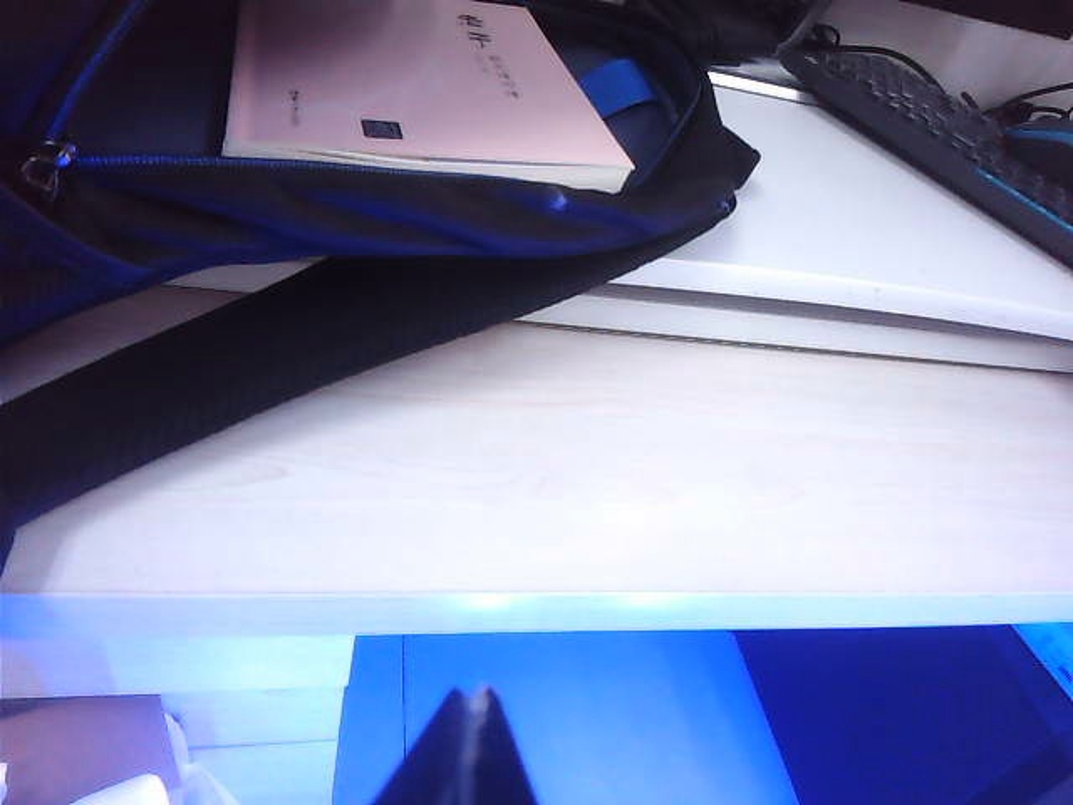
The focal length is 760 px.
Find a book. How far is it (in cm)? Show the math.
Pixel: (411, 86)
Endpoints: (233, 67), (587, 99)
Size in the image = √((587 - 233)² + (99 - 67)²) = 355 px
Real size ≈ 15.7 cm
Depth = focal length × real size / size in the image = 760 × 15.7 / 355 = 33.6 cm
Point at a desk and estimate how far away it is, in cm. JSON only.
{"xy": [554, 487], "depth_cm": 31.5}
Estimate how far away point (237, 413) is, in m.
0.287
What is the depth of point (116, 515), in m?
0.255
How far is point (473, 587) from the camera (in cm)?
27.0
